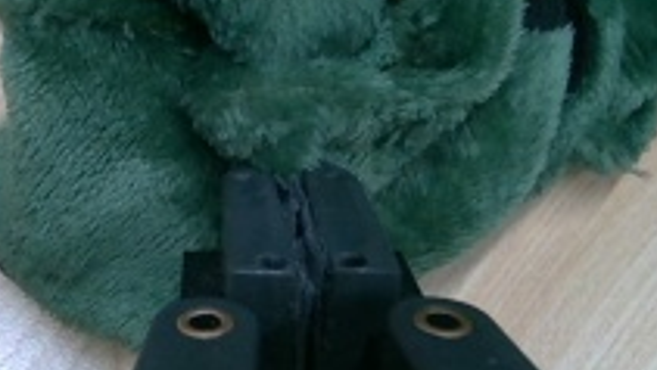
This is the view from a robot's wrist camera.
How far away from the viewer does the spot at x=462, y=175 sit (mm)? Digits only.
118

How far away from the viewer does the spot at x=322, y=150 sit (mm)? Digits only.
99

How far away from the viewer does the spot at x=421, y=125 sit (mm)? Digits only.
101

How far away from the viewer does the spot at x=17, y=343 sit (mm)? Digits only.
120

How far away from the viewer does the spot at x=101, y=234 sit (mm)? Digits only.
91

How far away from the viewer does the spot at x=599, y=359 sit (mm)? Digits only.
154

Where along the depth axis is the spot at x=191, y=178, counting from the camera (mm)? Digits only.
94

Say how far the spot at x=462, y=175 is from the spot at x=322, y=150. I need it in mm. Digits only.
30

